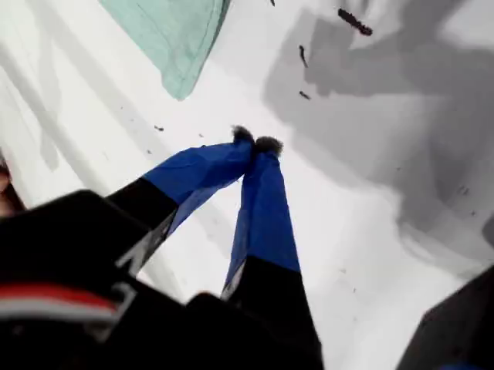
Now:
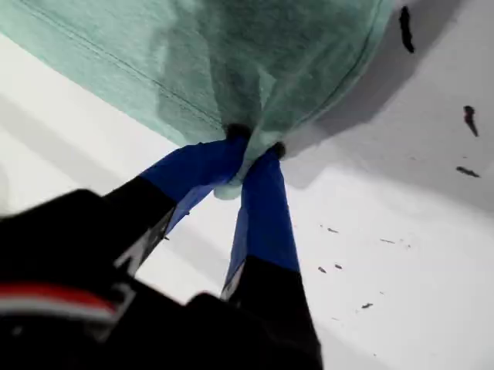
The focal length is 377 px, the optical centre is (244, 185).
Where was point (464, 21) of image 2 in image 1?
out of view
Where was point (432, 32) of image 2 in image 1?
out of view
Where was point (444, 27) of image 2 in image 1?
out of view
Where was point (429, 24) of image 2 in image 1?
out of view
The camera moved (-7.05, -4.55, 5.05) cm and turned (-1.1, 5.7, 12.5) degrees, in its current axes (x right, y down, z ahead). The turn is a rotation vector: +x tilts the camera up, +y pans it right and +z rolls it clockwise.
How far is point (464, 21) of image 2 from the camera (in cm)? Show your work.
In image 1: out of view, so can't triangulate
Depth by eye ≈ 10.3 cm
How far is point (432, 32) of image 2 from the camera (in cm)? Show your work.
In image 1: out of view, so can't triangulate
Depth by eye ≈ 10.8 cm
